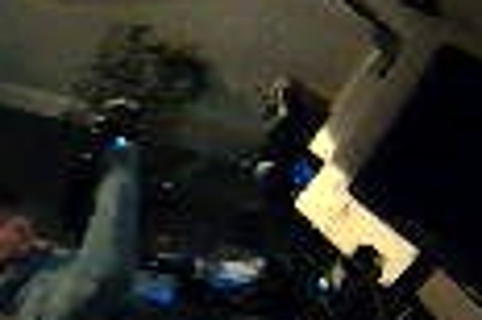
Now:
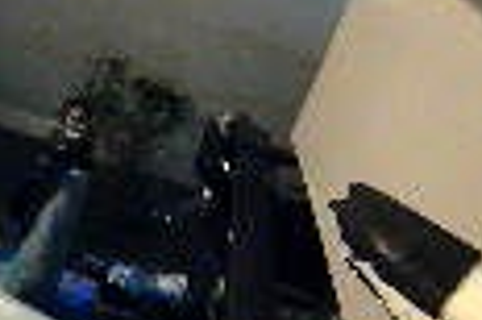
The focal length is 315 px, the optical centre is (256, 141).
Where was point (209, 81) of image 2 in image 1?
[236, 45]
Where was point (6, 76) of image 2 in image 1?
[7, 54]
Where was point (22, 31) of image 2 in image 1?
[24, 2]
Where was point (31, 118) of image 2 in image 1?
[34, 94]
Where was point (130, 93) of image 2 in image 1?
[148, 62]
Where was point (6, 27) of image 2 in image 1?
out of view
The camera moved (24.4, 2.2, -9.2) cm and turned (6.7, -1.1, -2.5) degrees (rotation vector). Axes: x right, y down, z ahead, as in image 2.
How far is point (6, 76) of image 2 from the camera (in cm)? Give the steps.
In image 1: (7, 54)
Lens distortion: too large to triangulate
Depth by eye ≈ 217.1 cm
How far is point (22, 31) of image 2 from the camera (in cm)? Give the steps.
In image 1: (24, 2)
Lens distortion: too large to triangulate
Depth by eye ≈ 190.5 cm
